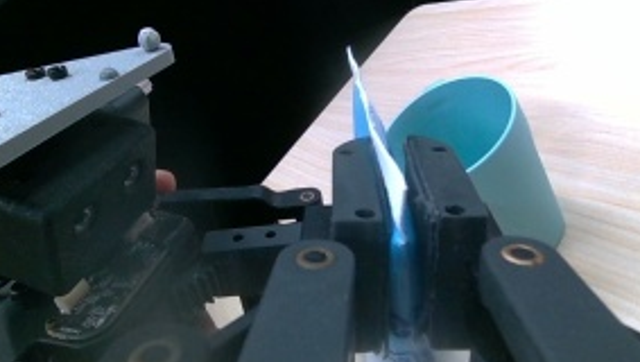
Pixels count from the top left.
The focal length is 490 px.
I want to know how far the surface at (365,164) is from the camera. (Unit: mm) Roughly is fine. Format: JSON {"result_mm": 102}
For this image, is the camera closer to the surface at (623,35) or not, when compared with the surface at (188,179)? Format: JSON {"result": true}
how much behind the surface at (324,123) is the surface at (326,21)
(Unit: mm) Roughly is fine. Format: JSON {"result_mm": 801}
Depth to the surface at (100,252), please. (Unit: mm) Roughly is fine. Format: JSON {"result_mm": 132}
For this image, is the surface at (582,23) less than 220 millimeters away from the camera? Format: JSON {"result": false}
